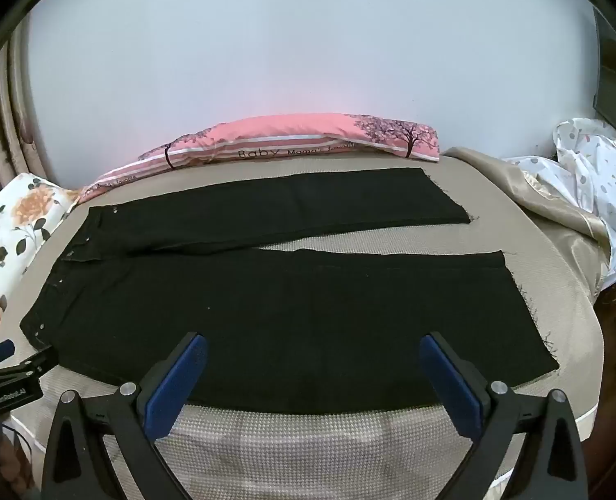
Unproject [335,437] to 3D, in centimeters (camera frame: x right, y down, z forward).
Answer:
(1.9, 13.9, 14.9)

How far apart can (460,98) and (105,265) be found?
96.4 centimetres

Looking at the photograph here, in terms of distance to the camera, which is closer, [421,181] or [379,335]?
[379,335]

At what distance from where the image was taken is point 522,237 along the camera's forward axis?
317 mm

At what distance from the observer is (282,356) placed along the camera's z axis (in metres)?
0.209

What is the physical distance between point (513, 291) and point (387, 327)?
186 mm

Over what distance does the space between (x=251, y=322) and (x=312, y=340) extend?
65mm

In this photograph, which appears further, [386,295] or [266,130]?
[266,130]

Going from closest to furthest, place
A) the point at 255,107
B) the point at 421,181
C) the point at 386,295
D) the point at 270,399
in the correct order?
the point at 270,399
the point at 386,295
the point at 421,181
the point at 255,107

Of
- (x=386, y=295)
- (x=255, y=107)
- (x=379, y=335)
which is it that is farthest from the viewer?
(x=255, y=107)

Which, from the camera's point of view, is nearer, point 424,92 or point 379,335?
point 379,335

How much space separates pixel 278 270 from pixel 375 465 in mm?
227

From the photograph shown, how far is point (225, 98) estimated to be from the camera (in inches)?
23.85

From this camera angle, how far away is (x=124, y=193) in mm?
515

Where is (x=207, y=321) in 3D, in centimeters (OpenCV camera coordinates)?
(-10.5, 7.4, 24.2)

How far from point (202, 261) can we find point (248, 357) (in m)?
0.152

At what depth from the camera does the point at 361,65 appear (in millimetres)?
545

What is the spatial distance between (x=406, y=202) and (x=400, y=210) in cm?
3.2

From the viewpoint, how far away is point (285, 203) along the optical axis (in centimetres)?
40.0

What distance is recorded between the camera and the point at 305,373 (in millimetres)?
195

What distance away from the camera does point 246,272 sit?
29.2 centimetres

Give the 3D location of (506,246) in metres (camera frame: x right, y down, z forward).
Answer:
(0.308, -0.009, 0.304)

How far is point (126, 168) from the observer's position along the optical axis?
532 mm
